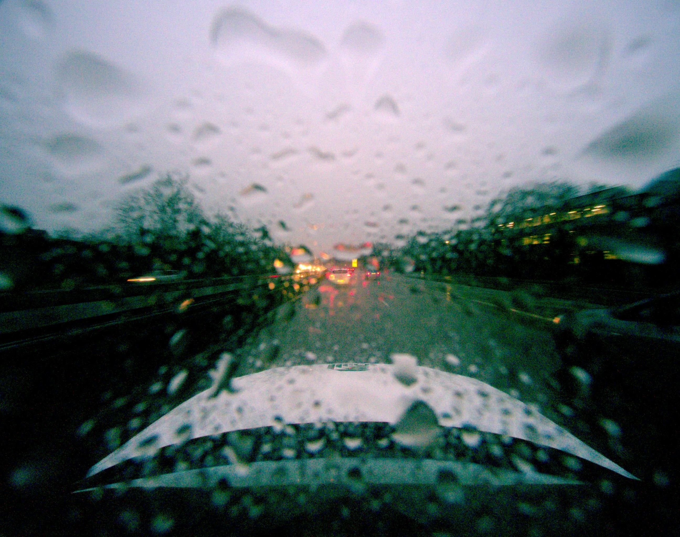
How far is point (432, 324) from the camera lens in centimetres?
662

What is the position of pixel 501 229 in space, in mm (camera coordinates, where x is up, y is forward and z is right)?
(4519, 30713, 18945)

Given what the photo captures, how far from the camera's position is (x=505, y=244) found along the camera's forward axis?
105 ft

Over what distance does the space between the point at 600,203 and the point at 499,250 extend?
10.6m

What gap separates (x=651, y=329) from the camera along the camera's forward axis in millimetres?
2613

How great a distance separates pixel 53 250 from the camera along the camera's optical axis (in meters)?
26.2

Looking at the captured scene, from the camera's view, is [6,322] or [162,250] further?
[162,250]

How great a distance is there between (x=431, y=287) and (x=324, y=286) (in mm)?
12195

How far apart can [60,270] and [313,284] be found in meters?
27.5

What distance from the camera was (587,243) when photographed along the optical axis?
87.8 feet

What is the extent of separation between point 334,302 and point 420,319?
39.8 feet

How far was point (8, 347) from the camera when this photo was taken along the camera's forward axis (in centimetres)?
278

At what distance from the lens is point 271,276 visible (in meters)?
11.7

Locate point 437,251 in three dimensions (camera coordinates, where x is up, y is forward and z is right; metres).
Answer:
(1.57, 25.46, 9.34)

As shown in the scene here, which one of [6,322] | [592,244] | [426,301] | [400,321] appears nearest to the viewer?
[6,322]

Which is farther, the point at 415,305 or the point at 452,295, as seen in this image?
the point at 452,295

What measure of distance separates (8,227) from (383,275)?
7259 cm

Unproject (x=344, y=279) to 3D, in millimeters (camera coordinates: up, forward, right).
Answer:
(-972, 19232, 13)

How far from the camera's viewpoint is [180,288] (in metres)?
5.34

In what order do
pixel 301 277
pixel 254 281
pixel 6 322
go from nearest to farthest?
pixel 6 322, pixel 254 281, pixel 301 277

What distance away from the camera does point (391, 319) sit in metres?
7.31

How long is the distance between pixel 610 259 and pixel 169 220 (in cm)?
4865
